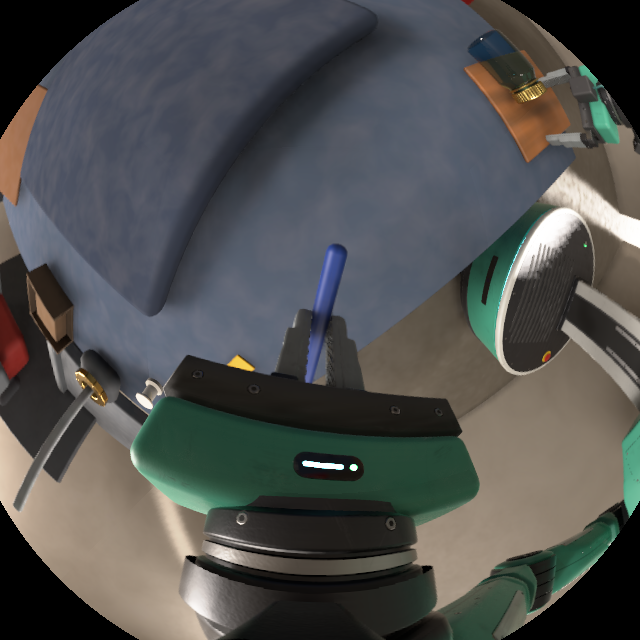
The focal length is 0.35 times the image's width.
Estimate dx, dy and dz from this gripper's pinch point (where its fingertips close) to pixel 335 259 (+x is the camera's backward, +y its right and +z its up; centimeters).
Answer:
(3.0, 1.0, 4.1)

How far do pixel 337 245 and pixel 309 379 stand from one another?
0.366ft

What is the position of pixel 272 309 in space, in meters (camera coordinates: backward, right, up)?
(-0.280, -0.061, 0.014)

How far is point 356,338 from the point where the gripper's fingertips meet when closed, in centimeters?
14.6

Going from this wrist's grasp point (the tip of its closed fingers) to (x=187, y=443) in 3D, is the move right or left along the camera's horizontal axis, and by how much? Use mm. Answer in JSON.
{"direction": "left", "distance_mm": 34}

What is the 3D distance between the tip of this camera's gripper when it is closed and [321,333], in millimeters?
8

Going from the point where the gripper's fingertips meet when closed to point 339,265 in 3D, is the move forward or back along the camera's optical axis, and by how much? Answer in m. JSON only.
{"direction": "back", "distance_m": 0.027}

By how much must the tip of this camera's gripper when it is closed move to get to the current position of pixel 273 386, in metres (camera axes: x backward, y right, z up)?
(0.093, -0.015, -0.020)

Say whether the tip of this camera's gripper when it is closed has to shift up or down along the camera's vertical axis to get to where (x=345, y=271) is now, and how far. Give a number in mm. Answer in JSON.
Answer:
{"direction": "up", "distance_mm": 60}

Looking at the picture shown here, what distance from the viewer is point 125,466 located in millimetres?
947

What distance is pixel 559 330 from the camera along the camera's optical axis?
43.1 cm

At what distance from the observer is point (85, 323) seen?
301 millimetres

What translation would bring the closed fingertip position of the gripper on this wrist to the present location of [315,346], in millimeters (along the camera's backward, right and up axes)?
(-2, -3, -17)

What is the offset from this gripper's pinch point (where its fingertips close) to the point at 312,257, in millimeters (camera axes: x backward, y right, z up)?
(-83, -8, 75)

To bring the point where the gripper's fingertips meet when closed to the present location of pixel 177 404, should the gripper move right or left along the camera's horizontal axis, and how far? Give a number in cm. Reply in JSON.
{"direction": "left", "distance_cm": 4.2}

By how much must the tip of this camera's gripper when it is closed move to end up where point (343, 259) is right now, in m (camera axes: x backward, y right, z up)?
(0.029, 0.015, 0.041)

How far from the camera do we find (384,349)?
799 mm

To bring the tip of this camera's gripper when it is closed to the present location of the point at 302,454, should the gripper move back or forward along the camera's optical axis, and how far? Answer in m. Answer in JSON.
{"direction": "back", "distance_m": 0.114}
